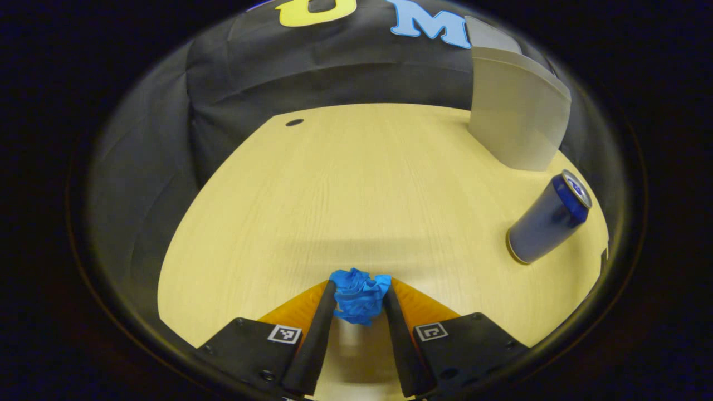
<question>Say the depth of the spot at (x=270, y=275). (Unit: cm) Answer in JSON.</question>
<answer>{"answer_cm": 19.0}</answer>
<question>Give the depth of the spot at (x=332, y=223) relative to the camera. (Unit: cm) Answer in JSON.</question>
<answer>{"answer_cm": 24.1}</answer>
<question>Give me the depth of the spot at (x=308, y=235). (Unit: cm) Answer in JSON.</question>
<answer>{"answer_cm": 22.9}</answer>
<question>Work out how far the spot at (x=270, y=275) is from the spot at (x=369, y=87). (Unit: cm) Answer in JSON.</question>
<answer>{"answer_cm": 87.5}</answer>
<question>How far off is the spot at (x=311, y=231) from whoever took this picture? (Unit: cm) Answer in JSON.</question>
<answer>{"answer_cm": 23.3}</answer>
<question>Give the depth of the spot at (x=263, y=305) relative to the camera. (Unit: cm) Answer in JSON.</question>
<answer>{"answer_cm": 15.9}</answer>
